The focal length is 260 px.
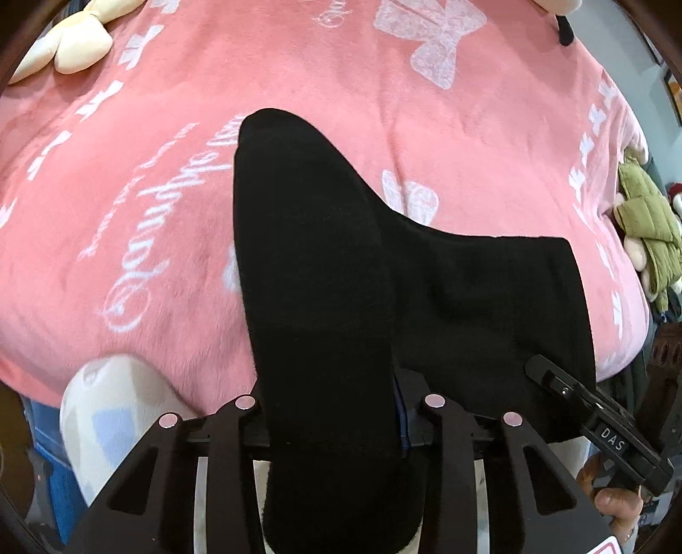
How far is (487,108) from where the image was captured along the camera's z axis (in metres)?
0.40

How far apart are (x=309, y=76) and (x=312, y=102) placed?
66 millimetres

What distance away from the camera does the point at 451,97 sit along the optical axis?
39.4cm

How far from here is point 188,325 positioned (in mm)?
168

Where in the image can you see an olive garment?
(648,222)

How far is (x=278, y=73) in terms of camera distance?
1.102 ft

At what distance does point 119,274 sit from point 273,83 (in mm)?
384

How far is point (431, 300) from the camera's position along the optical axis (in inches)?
7.12

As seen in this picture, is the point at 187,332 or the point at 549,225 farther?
the point at 549,225

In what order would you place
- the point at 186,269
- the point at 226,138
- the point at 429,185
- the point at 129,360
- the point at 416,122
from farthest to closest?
the point at 416,122
the point at 429,185
the point at 226,138
the point at 186,269
the point at 129,360

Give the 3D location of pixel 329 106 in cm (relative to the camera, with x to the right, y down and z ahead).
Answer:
(-2.0, -29.9, 36.1)

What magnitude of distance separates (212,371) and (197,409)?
0.03 meters

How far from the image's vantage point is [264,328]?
0.08 meters

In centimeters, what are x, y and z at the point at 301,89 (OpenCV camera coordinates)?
(-6.8, -34.0, 35.5)

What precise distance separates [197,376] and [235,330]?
0.147 ft

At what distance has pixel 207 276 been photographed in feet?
0.61

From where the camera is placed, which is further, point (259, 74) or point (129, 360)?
point (259, 74)

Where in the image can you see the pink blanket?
[170,212]

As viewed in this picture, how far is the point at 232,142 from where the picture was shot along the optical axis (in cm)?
26.5
